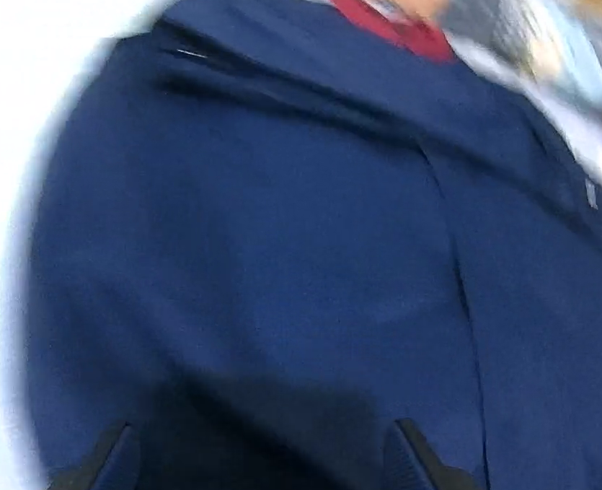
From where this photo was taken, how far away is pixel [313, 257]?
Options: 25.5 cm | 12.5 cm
25.5 cm
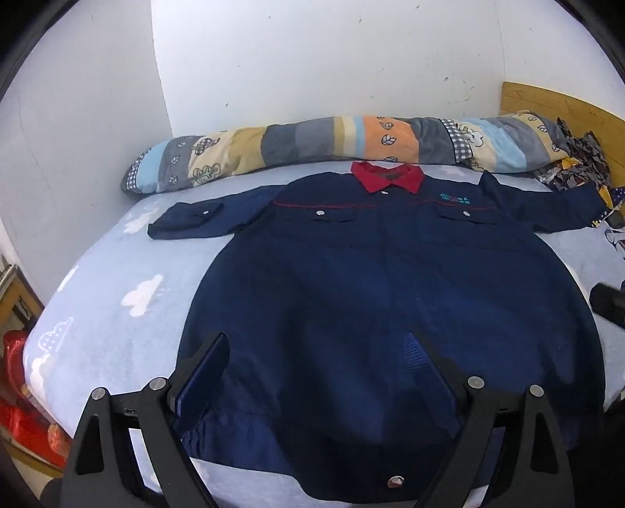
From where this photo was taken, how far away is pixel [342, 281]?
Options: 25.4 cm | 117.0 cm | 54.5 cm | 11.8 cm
25.4 cm
